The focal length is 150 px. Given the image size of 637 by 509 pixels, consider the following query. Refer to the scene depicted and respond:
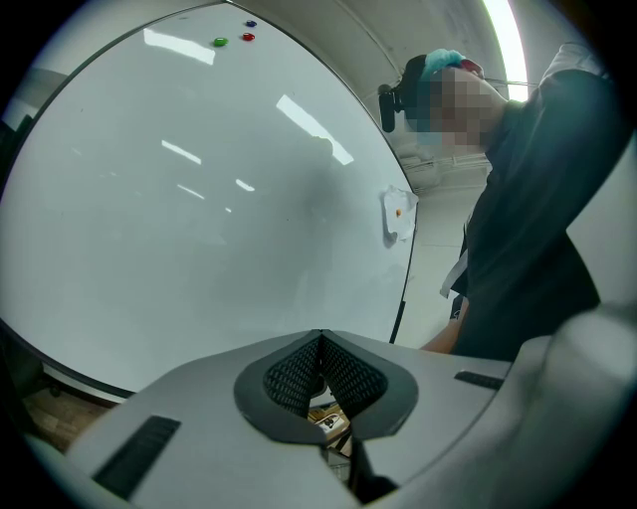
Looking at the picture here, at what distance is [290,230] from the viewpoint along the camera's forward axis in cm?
26.6

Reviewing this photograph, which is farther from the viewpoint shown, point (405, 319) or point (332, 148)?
point (405, 319)

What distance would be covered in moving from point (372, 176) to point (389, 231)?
20.0 cm

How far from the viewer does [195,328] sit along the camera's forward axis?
0.553 feet

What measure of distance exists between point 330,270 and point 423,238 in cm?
244.9

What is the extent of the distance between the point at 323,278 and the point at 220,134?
13.00 inches

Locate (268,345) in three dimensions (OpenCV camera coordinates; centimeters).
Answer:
(-3.1, 5.6, 8.2)

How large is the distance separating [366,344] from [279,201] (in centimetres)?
24.3

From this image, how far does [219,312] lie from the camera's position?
0.19m

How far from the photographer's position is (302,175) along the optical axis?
0.896 ft

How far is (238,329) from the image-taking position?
8.33 inches

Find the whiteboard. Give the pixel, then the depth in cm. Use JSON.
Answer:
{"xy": [200, 200], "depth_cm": 16.9}

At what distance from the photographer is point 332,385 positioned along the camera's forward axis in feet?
0.28

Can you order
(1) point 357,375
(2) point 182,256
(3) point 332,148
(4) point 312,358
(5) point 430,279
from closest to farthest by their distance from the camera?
(1) point 357,375
(4) point 312,358
(2) point 182,256
(3) point 332,148
(5) point 430,279

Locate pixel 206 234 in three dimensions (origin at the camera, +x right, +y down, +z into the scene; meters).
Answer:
(-0.154, -0.029, 0.178)

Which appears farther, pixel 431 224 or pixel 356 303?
pixel 431 224

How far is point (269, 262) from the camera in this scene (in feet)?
0.80

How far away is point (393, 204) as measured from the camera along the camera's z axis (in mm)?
537
